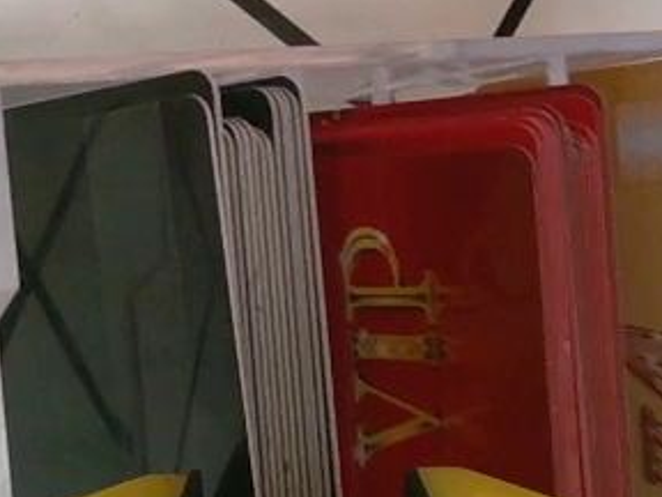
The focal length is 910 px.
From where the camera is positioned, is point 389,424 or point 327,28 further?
point 327,28

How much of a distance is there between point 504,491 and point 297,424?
2.2 centimetres

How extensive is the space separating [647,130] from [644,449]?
0.042 meters

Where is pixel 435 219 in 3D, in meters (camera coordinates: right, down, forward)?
(0.012, -0.003, 0.105)

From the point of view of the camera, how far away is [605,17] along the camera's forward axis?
0.190 meters

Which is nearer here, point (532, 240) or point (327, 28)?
point (532, 240)

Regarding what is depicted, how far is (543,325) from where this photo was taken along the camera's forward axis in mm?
102

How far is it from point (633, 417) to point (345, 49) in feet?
0.253

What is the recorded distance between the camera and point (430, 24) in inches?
6.70

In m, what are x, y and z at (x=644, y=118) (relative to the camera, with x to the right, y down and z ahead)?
(0.041, -0.017, 0.120)

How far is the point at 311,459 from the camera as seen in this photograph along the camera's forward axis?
0.314 ft

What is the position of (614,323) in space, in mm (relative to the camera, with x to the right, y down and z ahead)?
(32, 8, 106)

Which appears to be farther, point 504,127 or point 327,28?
point 327,28

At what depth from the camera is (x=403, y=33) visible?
0.549 ft

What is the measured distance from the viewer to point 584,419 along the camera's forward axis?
0.104 metres

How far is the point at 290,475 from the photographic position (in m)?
0.094

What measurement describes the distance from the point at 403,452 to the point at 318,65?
0.073 m

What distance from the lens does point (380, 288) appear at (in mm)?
108

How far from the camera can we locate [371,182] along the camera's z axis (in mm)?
108
